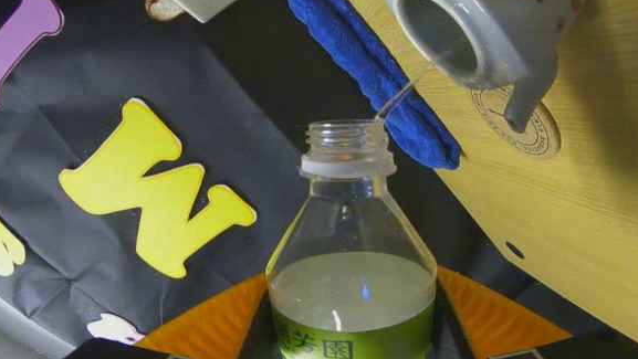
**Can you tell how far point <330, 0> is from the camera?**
33.4 cm

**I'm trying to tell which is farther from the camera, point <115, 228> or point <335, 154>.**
point <115, 228>

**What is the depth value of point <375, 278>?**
10.4 cm

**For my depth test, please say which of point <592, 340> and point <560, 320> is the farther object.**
point <560, 320>

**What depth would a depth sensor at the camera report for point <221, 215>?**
65.7 cm

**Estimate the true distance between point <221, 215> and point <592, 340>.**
64.6 cm

